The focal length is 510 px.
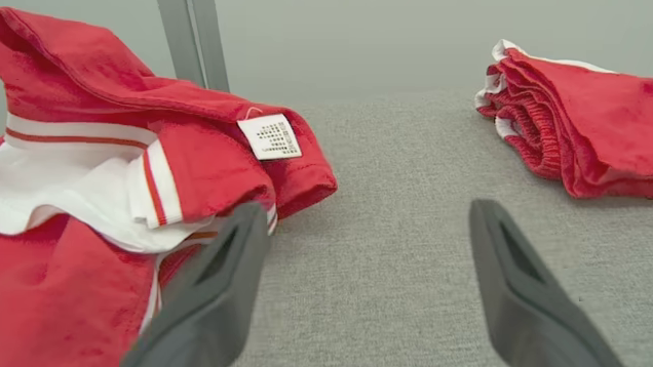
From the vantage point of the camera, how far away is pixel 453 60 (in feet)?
2.447

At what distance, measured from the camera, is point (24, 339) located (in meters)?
0.164

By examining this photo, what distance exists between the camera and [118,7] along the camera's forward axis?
70.6 cm

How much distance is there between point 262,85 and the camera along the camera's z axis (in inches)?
30.21

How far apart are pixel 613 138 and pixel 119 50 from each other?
28.8 centimetres

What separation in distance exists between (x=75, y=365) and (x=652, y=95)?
0.403m

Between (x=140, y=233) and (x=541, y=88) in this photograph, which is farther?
(x=541, y=88)

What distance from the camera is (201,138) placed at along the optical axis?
0.270 m

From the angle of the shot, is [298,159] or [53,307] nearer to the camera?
[53,307]

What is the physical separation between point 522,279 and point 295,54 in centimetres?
69.5

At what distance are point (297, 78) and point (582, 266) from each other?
1.862ft

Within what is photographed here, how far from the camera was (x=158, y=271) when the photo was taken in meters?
0.234

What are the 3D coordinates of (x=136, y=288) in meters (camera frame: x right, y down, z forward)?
(-0.078, 0.043, 0.210)

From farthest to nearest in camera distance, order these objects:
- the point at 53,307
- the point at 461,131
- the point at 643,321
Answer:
the point at 461,131, the point at 643,321, the point at 53,307

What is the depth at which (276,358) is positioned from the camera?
0.225 m

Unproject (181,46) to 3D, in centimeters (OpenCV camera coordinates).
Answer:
(-20.9, -19.8, 73.7)

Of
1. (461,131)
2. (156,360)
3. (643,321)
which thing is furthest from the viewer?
(461,131)

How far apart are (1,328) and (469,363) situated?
17.8cm

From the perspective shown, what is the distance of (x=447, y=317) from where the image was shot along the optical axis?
238 mm

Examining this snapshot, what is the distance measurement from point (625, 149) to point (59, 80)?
0.316 meters

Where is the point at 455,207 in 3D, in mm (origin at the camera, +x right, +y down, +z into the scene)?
(78, 15, 306)

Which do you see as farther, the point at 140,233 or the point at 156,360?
the point at 140,233

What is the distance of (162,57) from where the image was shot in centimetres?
74.5
